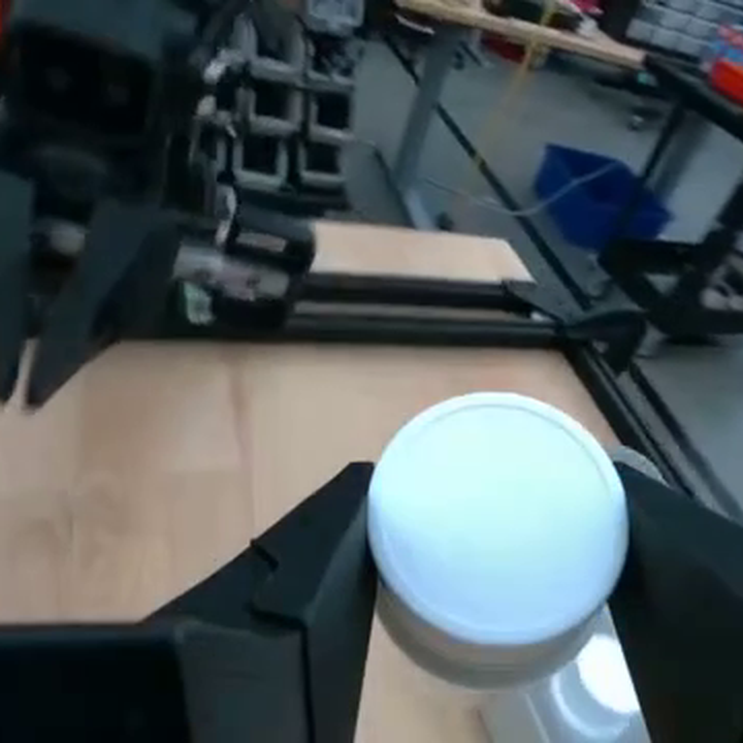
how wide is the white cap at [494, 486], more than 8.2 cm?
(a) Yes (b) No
(b) No

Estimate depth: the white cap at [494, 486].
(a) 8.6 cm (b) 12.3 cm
(a) 8.6 cm

